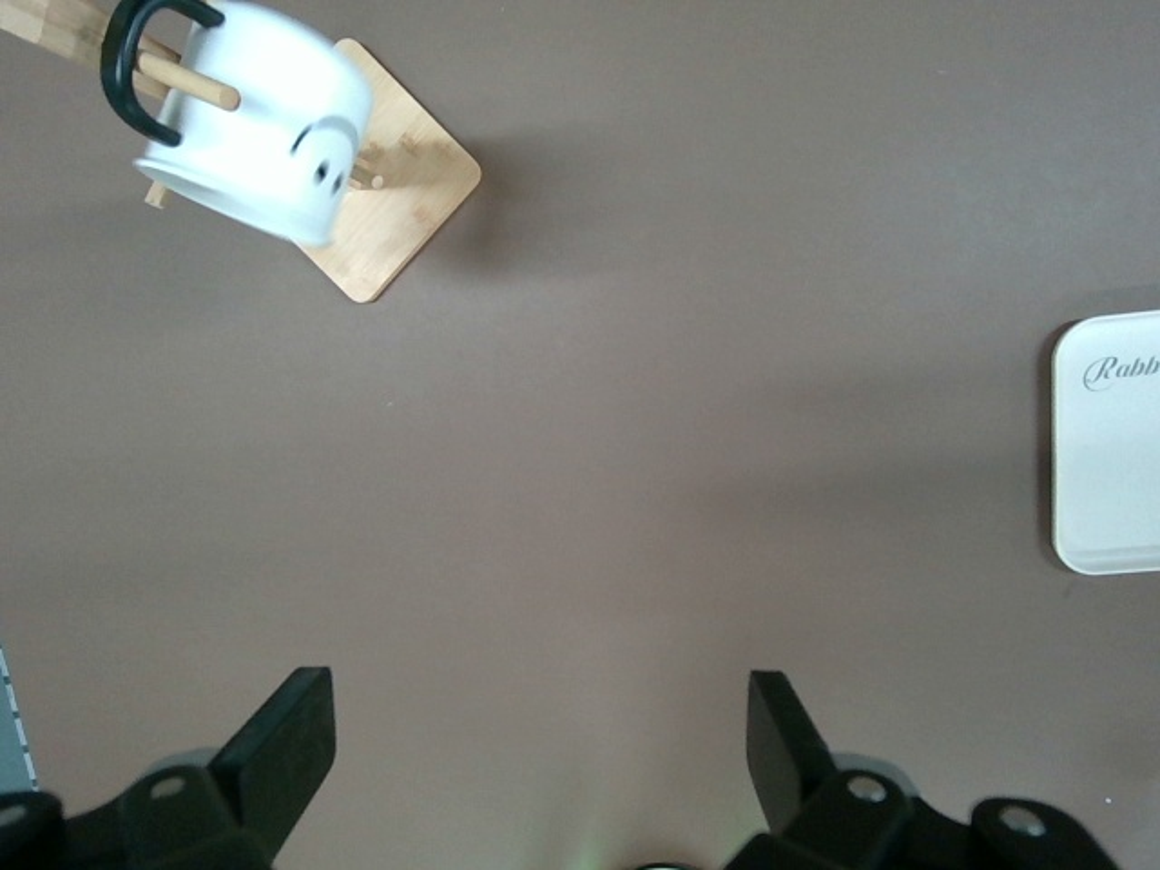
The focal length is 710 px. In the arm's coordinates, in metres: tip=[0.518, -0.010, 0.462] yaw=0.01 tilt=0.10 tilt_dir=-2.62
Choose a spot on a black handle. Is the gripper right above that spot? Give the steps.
Black handle: pixel (115, 82)
Where the gripper would land: (622, 439)
Offset right in the picture: about -0.195 m
Offset up in the picture: about 0.198 m
Picture right, in the arm's axes = (cos(yaw), sin(yaw)) = (cos(0.01), sin(0.01)) = (1.000, 0.010)
Picture up, in the arm's axes = (-sin(yaw), cos(yaw)) = (-0.010, 1.000)
Move = offset right * picture right + offset up * picture up = -0.195 * (1.000, 0.010) + 0.198 * (-0.010, 1.000) = (-0.197, 0.196) m
Goal = tip + move = (0.518, -0.010) + (-0.197, 0.196) = (0.321, 0.186) m
Distance to move = sqrt((-0.197)^2 + 0.196^2) = 0.278 m
Lined up (within 0.02 m)? 0.278 >= 0.02, so no
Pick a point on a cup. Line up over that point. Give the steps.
Cup: pixel (267, 164)
Where the gripper would land: (622, 439)
Offset right in the picture: about -0.150 m
Offset up in the picture: about 0.172 m
Picture right, in the arm's axes = (cos(yaw), sin(yaw)) = (cos(0.01), sin(0.01)) = (1.000, 0.010)
Picture up, in the arm's axes = (-sin(yaw), cos(yaw)) = (-0.010, 1.000)
Move = offset right * picture right + offset up * picture up = -0.150 * (1.000, 0.010) + 0.172 * (-0.010, 1.000) = (-0.152, 0.170) m
Goal = tip + move = (0.518, -0.010) + (-0.152, 0.170) = (0.366, 0.160) m
Distance to move = sqrt((-0.152)^2 + 0.170^2) = 0.228 m
Lined up before moving (within 0.02 m)? 0.228 >= 0.02, so no
